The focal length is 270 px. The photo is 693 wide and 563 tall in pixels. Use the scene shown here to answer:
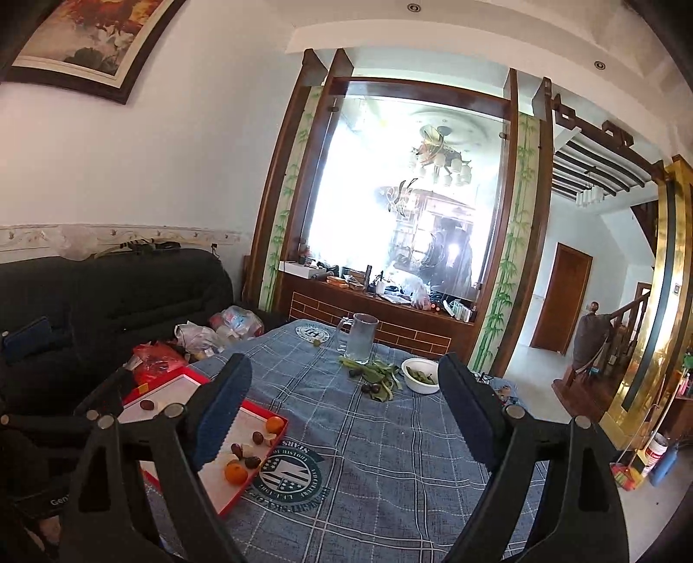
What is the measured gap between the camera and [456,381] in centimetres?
9.7

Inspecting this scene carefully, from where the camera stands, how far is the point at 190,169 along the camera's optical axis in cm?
124.7

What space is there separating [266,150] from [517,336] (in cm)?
210.2

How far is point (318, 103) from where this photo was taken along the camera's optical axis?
1.501 metres

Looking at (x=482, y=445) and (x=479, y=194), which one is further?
(x=479, y=194)

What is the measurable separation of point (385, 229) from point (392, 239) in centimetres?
7.7

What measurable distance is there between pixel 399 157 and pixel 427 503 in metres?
1.693

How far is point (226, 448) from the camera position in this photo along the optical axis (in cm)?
34.0

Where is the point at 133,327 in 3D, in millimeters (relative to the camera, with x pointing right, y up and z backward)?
(-890, -178, -866)

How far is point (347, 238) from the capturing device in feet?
5.576

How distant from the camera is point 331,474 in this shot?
35.7cm

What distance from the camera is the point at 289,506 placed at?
10.77 inches

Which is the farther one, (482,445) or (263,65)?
(263,65)

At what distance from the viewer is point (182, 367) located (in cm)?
47.0

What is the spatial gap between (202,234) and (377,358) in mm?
1338

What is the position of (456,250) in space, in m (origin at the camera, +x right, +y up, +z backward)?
(0.674, 0.213, -1.484)

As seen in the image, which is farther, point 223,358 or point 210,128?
point 210,128
